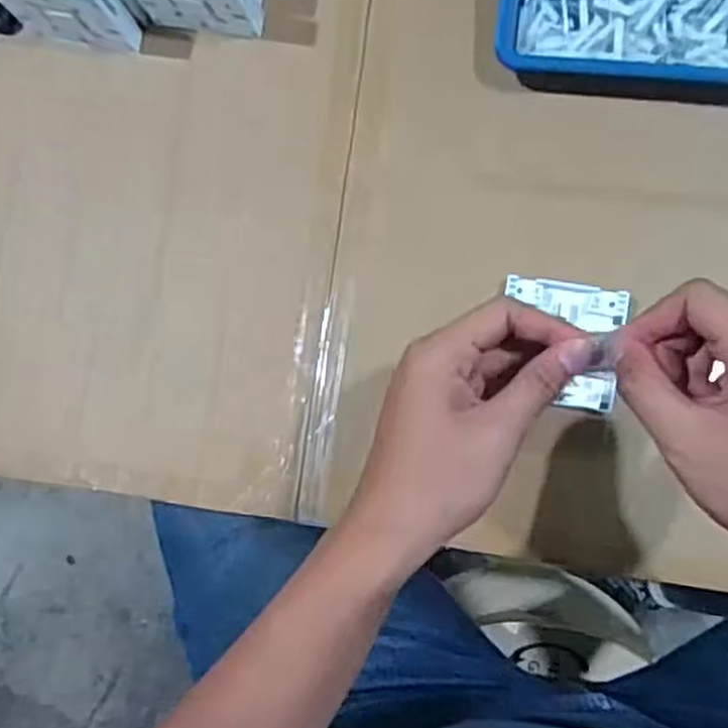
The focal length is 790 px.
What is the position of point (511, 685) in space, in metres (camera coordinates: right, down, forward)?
(0.101, 0.220, 0.529)

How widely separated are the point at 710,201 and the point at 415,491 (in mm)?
358

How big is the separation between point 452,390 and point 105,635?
1224mm

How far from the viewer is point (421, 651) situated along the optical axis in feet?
1.797

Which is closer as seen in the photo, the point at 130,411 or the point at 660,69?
the point at 660,69

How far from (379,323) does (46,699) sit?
114.5cm

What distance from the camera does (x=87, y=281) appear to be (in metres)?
0.650

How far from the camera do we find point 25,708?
1386mm

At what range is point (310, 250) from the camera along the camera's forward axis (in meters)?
0.600

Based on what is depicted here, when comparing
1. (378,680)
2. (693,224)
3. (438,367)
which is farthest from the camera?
(693,224)

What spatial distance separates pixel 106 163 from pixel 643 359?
0.473 metres

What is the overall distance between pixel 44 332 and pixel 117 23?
24.2 cm

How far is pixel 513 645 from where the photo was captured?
0.626 m

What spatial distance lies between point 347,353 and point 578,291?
175 millimetres

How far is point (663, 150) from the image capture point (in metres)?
0.584

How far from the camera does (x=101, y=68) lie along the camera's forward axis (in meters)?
0.637

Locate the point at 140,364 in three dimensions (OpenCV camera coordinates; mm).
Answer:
(-178, 1, 639)

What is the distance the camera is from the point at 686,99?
574mm

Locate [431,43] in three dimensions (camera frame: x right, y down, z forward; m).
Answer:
(0.051, -0.241, 0.602)

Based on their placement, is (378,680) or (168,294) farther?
(168,294)

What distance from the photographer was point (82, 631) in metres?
1.382

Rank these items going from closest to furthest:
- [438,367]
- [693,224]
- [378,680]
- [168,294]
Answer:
[438,367] < [378,680] < [693,224] < [168,294]

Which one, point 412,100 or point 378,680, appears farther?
point 412,100
